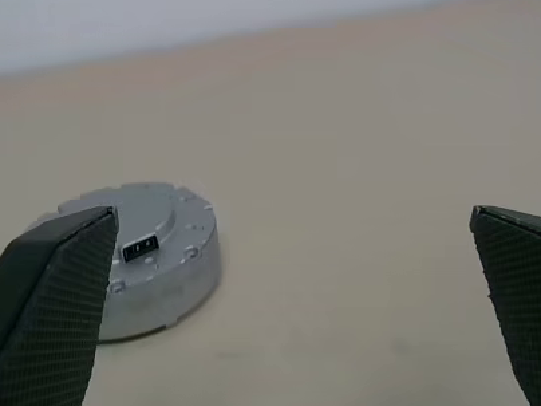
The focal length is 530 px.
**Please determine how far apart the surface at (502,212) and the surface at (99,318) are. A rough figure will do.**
7 cm

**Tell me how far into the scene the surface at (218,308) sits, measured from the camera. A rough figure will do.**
Roughly 22 cm from the viewpoint.

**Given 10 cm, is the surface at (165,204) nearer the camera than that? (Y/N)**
N

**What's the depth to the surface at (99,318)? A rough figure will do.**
Roughly 9 cm from the viewpoint.

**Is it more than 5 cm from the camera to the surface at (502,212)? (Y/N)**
Y

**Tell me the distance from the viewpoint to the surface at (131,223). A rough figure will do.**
22 cm from the camera.

